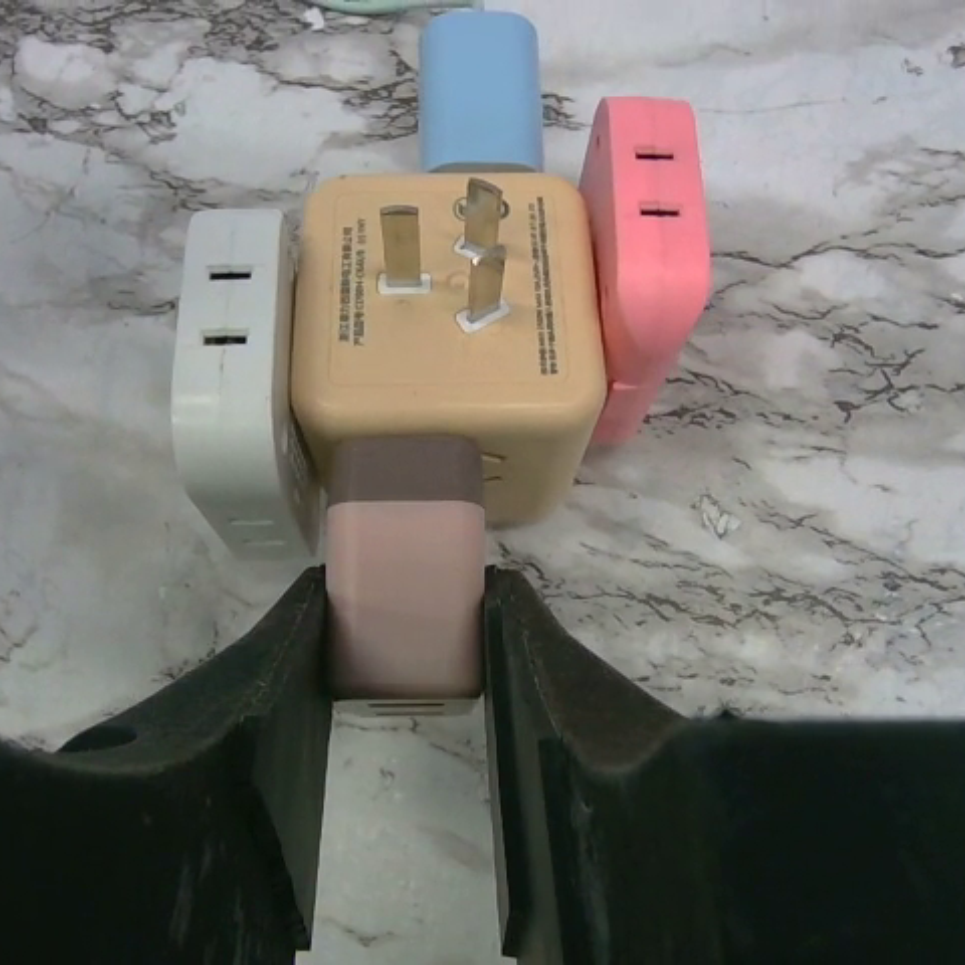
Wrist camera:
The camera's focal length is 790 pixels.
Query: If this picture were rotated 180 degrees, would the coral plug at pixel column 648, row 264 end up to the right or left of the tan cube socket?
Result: left
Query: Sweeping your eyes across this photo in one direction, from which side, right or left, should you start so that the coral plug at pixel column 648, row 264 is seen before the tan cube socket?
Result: right
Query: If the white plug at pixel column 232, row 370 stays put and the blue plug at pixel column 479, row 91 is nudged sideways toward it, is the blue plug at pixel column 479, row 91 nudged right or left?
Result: left
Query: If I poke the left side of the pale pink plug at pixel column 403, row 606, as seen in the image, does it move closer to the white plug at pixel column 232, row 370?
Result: no
